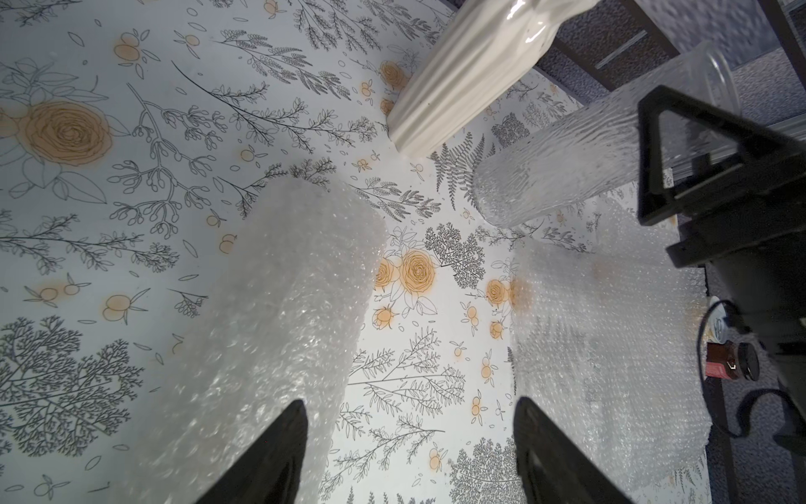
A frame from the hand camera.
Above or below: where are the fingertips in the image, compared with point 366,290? Below.
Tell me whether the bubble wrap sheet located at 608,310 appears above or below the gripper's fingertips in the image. Above.
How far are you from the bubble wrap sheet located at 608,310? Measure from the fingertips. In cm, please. 43.9 cm.
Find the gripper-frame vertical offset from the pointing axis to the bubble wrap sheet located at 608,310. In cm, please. 17.4 cm down.
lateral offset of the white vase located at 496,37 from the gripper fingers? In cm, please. 5.3 cm right.
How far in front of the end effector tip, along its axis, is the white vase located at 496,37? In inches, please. 5.5 in.
